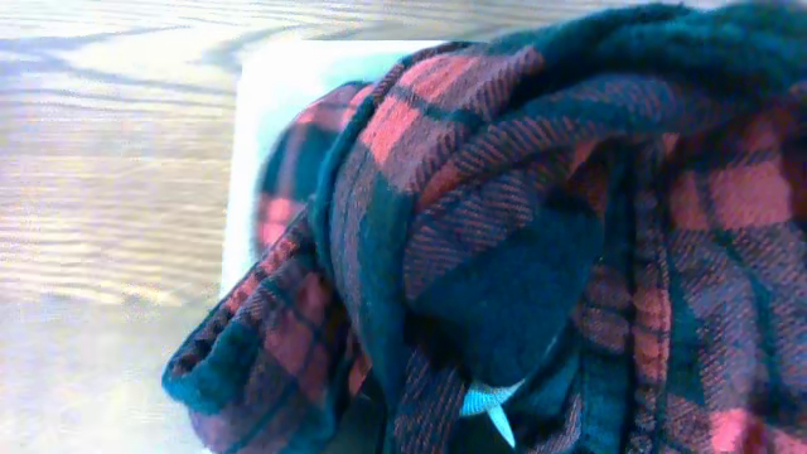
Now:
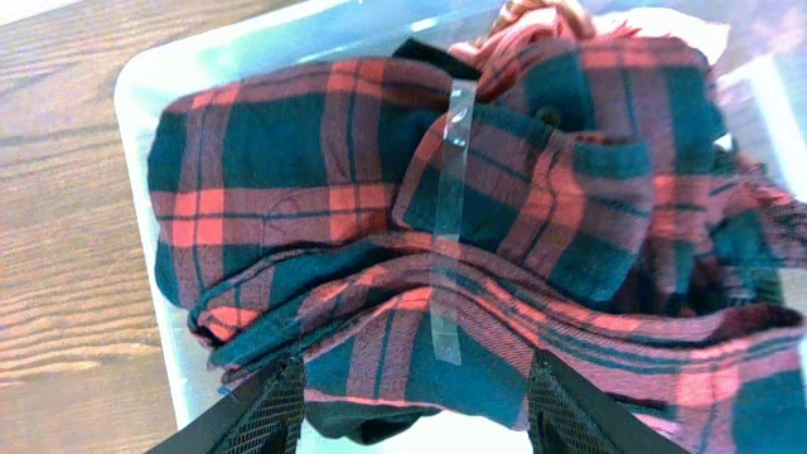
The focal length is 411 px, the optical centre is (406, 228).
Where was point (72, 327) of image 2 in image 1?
[110, 260]
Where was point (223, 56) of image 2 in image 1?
[350, 65]
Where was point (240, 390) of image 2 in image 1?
on the gripper
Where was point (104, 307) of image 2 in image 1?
[144, 250]
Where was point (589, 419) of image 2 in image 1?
on the gripper
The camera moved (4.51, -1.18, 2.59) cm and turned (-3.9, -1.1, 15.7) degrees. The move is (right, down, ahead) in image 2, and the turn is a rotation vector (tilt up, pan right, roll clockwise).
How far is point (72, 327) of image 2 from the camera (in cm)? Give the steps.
Same point in image 1: (110, 260)
Lens distortion: small
Corrected for the turn = (110, 260) rotated by (3.9, 1.1, -15.7) degrees = (140, 308)
Parallax in x = 140 − 72 = 68 px
Pixels from centre = 140 − 406 = -266 px
Depth = (focal length × move right − pixels from centre × move ahead) / parallax = (411 × 4.51 − (-266) × 2.59) / 68 = (1853.61 − (-688.94)) / 68 = 2542.55 / 68 = 37.4 cm
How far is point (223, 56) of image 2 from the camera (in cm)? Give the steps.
Same point in image 1: (350, 65)
Lens distortion: small
Corrected for the turn = (350, 65) rotated by (3.9, 1.1, -15.7) degrees = (310, 54)
Parallax in x = 310 − 223 = 87 px
Pixels from centre = 310 − 406 = -96 px
Depth = (focal length × move right − pixels from centre × move ahead) / parallax = (411 × 4.51 − (-96) × 2.59) / 87 = (1853.61 − (-248.64)) / 87 = 2102.25 / 87 = 24.2 cm
